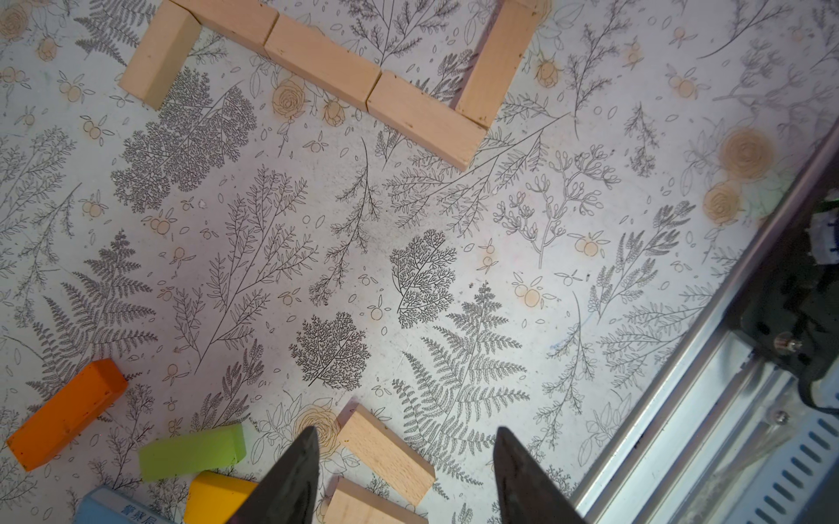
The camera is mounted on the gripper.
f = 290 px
To face the skewed tan block at (170, 37) head-on, the hand should translate 7in left and 5in up.
The fingertips would come level with the skewed tan block at (170, 37) after a forward move of 8in.
In the gripper's forward direction, the gap from the tips to the green block at (213, 448) measures 3in.
Relative to the jaws, the side-to-side position of the green block at (213, 448) is 6in left.
To point straight at the green block at (213, 448), the robot's hand shifts in its camera picture down.
